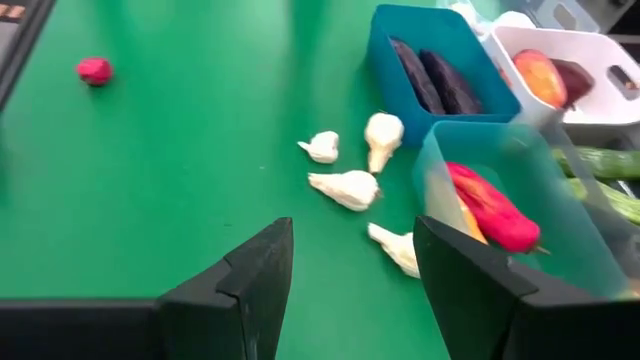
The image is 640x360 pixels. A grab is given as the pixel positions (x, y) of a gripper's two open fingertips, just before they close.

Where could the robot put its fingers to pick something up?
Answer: [[393, 228], [402, 287]]

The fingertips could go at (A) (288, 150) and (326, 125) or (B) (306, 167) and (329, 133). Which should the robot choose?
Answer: B

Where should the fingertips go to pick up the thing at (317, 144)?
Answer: [[300, 138], [345, 161]]

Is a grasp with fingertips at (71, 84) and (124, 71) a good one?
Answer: Yes

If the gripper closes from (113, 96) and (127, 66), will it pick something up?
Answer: No

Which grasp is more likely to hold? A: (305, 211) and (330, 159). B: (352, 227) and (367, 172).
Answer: B

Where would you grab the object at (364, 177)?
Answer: [[310, 209], [384, 182]]

